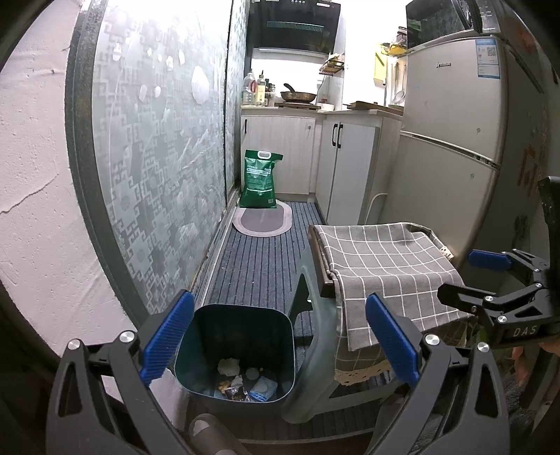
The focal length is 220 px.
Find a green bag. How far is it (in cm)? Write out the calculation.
Location: (257, 195)
Edge pixels: (257, 208), (264, 151)
Size in the image = sqrt((264 - 257)**2 + (208 - 151)**2) = 57 px
Physical size ~ 42.5 cm
Depth = focal length * physical size / size in the image = 220 * 42.5 / 57 = 164.0 cm
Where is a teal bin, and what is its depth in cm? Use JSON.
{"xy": [255, 335], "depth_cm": 50.7}
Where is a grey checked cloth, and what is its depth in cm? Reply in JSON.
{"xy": [399, 261], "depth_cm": 36.2}
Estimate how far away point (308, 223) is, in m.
1.427
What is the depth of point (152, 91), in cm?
32.5
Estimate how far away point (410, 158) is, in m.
0.540
